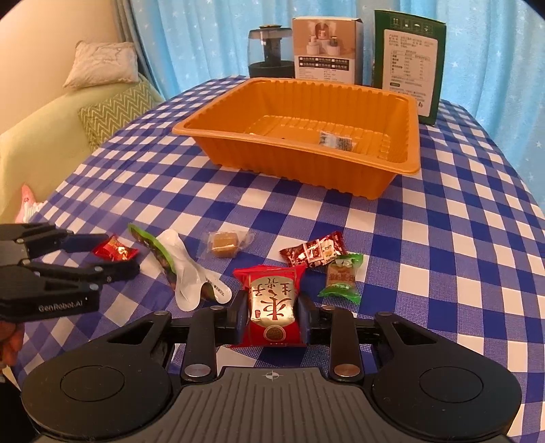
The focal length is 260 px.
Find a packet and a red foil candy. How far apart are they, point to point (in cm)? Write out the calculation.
Packet: at (343, 268), depth: about 18.6 cm
Red foil candy: at (320, 251), depth: about 19.3 cm
Difference across the image: about 2.1 cm
Depth difference = 19.3 - 18.6 = 0.7 cm
Straight-line distance = sqrt(difference across the image^2 + depth difference^2) = sqrt(2.1^2 + 0.7^2) = 2.2 cm
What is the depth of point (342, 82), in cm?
45.1
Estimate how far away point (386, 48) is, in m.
0.31
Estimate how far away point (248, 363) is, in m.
0.16
